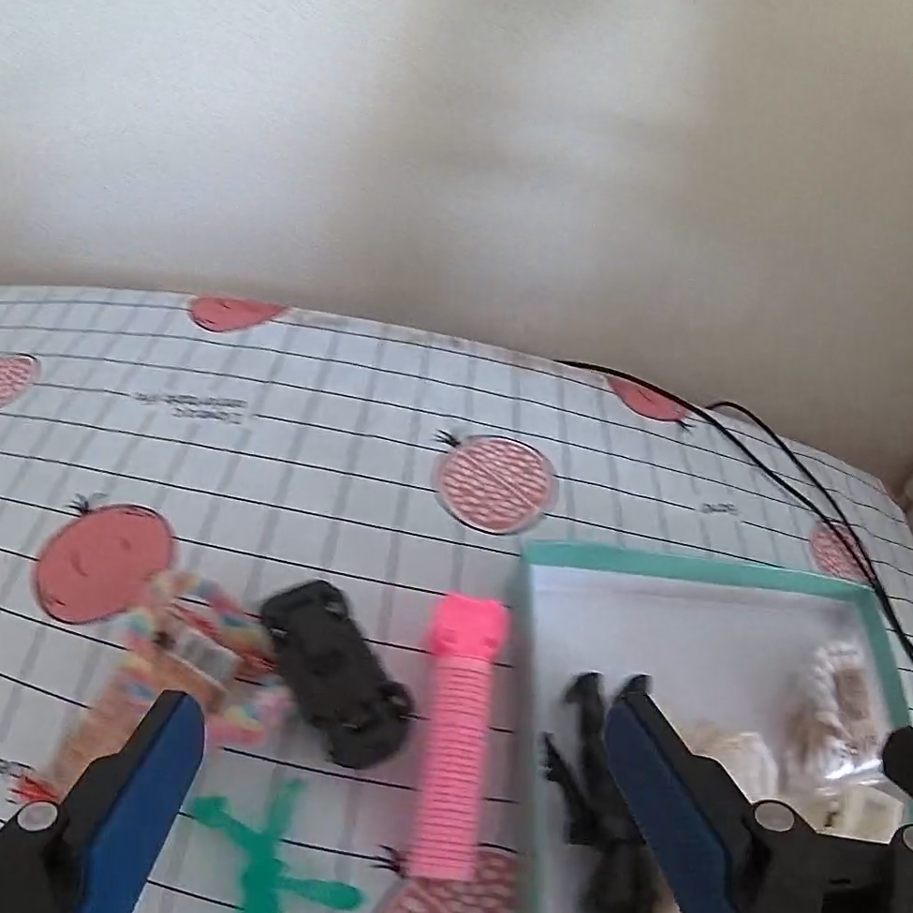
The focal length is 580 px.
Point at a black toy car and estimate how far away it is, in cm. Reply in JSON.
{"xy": [344, 693], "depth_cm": 19.4}
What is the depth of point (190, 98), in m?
0.294
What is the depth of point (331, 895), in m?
0.163
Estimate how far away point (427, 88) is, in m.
0.283
